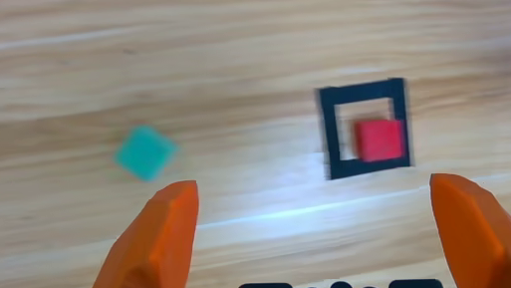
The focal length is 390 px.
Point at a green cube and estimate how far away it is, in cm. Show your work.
Pixel: (145, 152)
Endpoints: (125, 138), (165, 166)
Size in pixels = √((165 - 125)² + (166 - 138)²) = 49 px
Real size ≈ 4.6 cm
Depth = focal length × real size / size in pixels = 390 × 4.6 / 49 = 36.6 cm
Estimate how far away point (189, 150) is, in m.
0.421
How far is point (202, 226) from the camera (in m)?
0.434
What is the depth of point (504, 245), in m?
0.093
